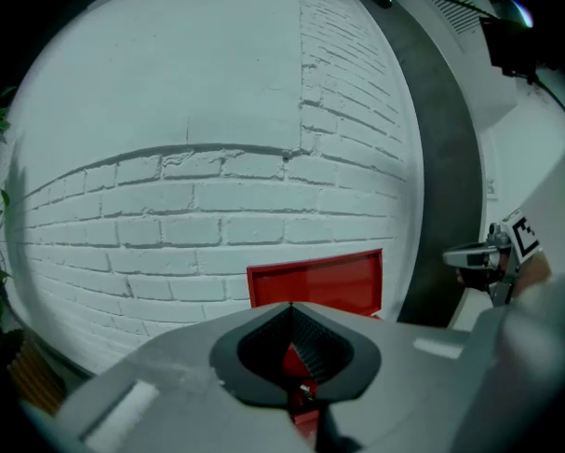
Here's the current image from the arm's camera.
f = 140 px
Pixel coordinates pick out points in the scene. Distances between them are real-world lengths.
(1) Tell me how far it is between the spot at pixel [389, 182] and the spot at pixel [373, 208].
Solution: Approximately 105 mm.
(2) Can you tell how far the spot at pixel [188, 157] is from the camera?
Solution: Looks like 216 mm.
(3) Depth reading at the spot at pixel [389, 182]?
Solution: Its depth is about 339 mm.
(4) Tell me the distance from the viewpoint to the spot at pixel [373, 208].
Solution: It's about 334 mm away.
